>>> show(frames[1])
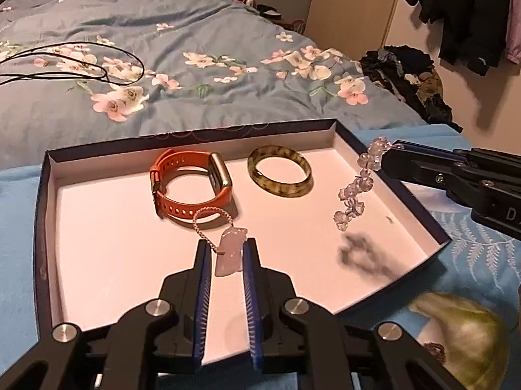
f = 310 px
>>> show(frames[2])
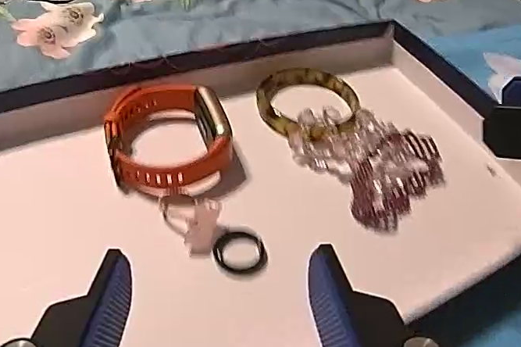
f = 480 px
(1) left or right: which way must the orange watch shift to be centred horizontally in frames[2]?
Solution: right
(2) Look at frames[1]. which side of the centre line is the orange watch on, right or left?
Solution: left
